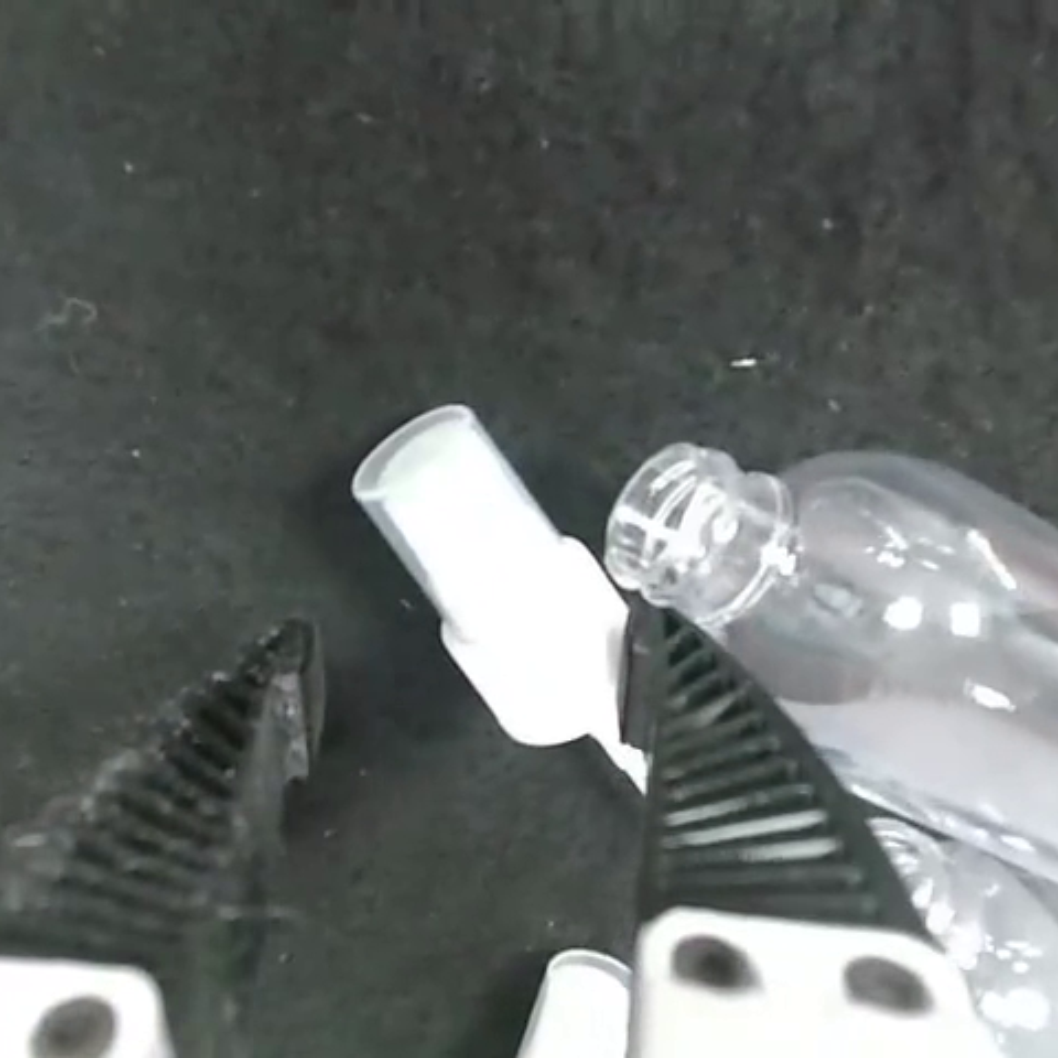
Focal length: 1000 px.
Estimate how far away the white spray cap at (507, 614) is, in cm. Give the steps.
Actual size ≈ 2.3 cm
Edges: (449, 654), (592, 558)
Apparent size = √((592 − 449)² + (654 − 558)²) = 172 px
Depth = focal length × actual size ÷ apparent size = 1000 × 2.3 ÷ 172 = 13.4 cm
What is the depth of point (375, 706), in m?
0.142
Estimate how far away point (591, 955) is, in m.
0.162
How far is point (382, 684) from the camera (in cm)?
14.1
